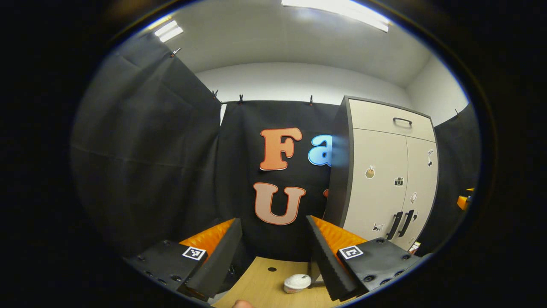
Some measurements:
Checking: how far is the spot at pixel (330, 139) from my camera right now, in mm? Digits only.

866

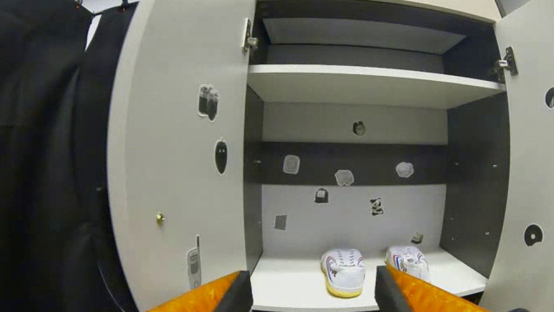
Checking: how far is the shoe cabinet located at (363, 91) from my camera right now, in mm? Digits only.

481

